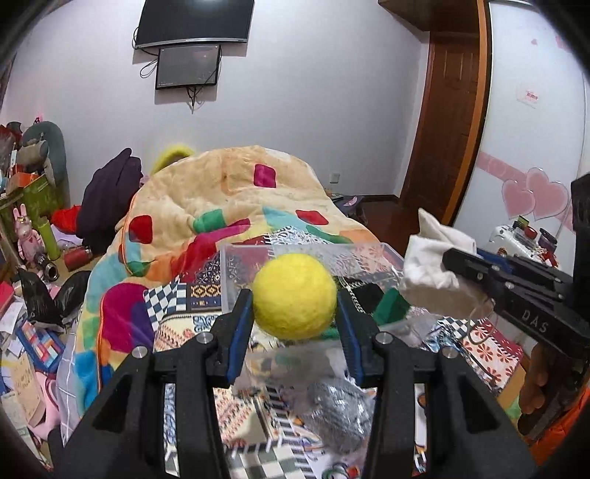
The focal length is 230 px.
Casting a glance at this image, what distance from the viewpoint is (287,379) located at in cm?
18.7

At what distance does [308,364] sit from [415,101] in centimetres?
242.2

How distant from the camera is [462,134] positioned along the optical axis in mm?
1354

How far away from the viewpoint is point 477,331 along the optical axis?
0.878 ft

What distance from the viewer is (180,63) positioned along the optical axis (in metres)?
0.888

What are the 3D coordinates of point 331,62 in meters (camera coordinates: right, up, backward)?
(0.259, 1.285, -1.279)

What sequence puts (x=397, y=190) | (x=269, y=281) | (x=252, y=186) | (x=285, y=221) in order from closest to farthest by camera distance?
(x=269, y=281), (x=285, y=221), (x=252, y=186), (x=397, y=190)

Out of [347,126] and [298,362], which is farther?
[347,126]

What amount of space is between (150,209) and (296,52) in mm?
1389

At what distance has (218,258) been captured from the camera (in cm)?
40.8

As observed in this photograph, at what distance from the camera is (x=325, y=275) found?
113 mm

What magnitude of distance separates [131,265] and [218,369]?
0.549 metres

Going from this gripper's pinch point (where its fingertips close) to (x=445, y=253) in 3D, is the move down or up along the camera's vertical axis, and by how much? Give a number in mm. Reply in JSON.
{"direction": "up", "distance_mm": 22}

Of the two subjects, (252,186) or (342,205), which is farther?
(342,205)

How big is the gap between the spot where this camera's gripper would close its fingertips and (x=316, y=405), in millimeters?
120

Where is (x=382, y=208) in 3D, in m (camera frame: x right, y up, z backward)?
(0.848, 0.292, -2.107)

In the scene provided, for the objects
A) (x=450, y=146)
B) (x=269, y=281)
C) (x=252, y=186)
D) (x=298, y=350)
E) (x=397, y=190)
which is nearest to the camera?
(x=269, y=281)

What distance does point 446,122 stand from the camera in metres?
1.470

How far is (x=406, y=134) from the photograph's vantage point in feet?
6.243

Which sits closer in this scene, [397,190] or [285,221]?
[285,221]

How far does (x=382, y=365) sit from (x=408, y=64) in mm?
2396

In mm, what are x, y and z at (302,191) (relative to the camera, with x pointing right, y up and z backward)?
(24, 171, -813)

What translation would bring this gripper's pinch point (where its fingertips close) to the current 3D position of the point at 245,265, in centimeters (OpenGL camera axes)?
(-6.5, -0.1, -15.8)

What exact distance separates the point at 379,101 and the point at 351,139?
45.4cm

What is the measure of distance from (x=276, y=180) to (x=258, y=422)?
2.393 feet

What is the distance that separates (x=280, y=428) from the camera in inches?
5.79

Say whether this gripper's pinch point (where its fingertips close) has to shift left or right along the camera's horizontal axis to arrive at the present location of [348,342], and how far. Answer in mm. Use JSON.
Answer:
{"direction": "right", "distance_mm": 21}
